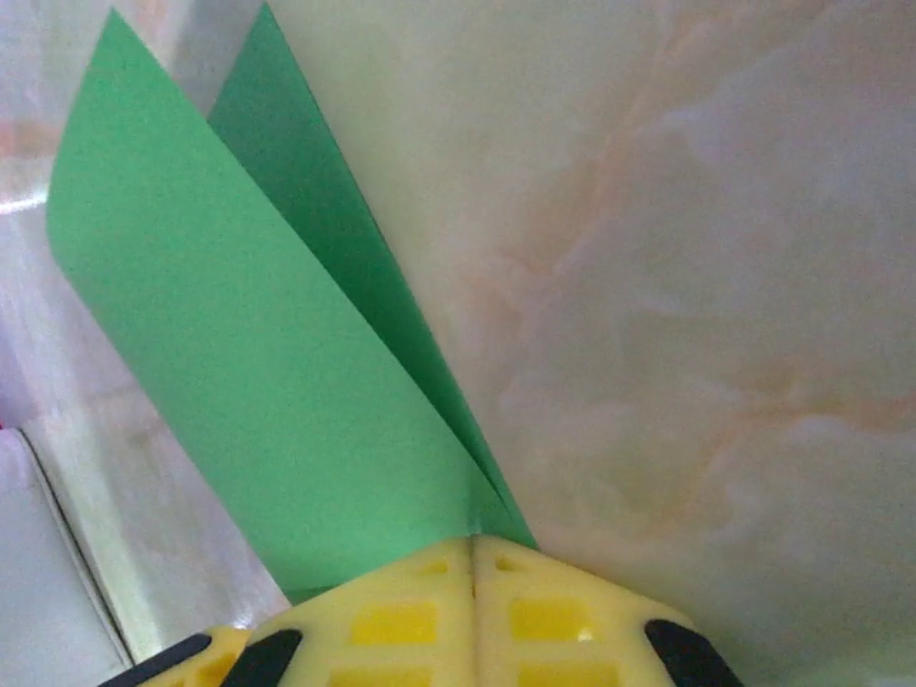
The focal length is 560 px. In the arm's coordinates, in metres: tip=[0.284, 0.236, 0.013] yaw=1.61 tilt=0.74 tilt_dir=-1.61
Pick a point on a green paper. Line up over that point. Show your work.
Green paper: at (329, 457)
Spot straight below the gripper: (481, 554)
Offset right in the picture ≈ -0.039 m
Offset up in the picture ≈ 0.005 m
Picture right, in the arm's axes = (cos(yaw), sin(yaw)) = (cos(1.61), sin(1.61)) = (-0.039, 0.999)
Picture up, in the arm's axes = (-sin(yaw), cos(yaw)) = (-0.999, -0.039)
Move = offset right × picture right + offset up × picture up = -0.039 × (-0.039, 0.999) + 0.005 × (-0.999, -0.039) = (-0.003, -0.039) m
New position = tip + move = (0.284, 0.236) + (-0.003, -0.039) = (0.281, 0.197) m
Length of the move = √((-0.003)² + (-0.039)²) = 0.039 m
Already lined up (within 0.02 m)? 0.039 ≥ 0.02, so no
